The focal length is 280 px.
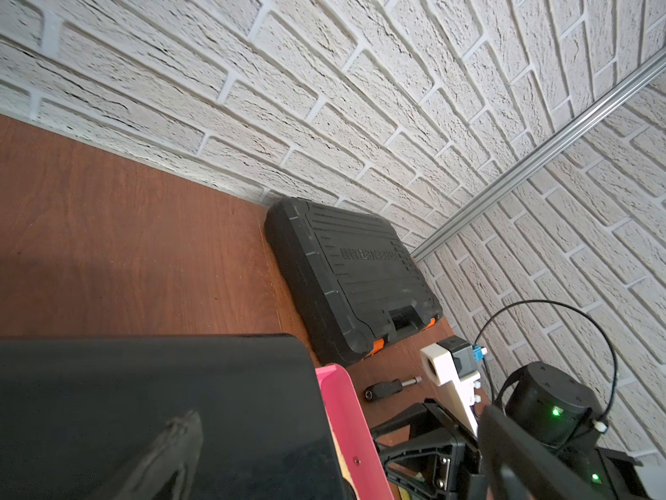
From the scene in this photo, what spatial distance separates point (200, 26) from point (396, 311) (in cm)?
47.4

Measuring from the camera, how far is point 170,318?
1.051 ft

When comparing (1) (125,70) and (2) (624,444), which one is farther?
(2) (624,444)

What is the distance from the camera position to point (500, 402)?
33.3 cm

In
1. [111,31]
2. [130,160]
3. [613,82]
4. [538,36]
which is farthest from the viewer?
[613,82]

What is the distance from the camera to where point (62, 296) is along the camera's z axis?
0.271 metres

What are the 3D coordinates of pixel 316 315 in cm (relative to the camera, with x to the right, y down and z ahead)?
(-2.3, 9.2, 41.4)

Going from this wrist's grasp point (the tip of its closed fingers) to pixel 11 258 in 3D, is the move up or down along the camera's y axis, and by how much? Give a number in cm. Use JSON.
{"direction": "up", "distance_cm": 4.6}

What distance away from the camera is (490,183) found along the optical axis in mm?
790

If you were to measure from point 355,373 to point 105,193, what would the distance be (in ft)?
1.371

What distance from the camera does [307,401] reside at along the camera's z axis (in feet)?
0.523

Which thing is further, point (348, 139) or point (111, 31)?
point (348, 139)

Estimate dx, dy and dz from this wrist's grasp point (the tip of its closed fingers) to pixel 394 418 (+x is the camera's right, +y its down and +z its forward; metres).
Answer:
(0.066, 0.126, 0.216)

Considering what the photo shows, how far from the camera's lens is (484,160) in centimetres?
70.3

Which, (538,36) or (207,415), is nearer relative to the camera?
(207,415)

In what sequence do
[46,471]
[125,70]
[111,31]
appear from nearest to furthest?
[46,471] → [111,31] → [125,70]

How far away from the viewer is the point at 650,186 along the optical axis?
0.587 meters

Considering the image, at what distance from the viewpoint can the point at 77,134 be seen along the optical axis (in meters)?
0.401

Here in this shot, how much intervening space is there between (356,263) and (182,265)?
0.267 meters

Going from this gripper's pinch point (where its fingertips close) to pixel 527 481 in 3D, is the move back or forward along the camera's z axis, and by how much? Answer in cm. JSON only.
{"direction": "back", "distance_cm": 2.7}

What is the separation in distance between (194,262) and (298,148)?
26.4 centimetres

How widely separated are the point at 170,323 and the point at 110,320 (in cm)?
5.3

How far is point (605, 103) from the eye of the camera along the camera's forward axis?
648 millimetres

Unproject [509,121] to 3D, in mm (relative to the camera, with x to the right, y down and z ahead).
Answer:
(400, -270, 628)

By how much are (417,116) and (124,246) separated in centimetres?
51.6

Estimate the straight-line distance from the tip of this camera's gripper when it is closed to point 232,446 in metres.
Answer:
0.063

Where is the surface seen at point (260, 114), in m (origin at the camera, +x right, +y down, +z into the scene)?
(-0.114, -0.200, 0.455)
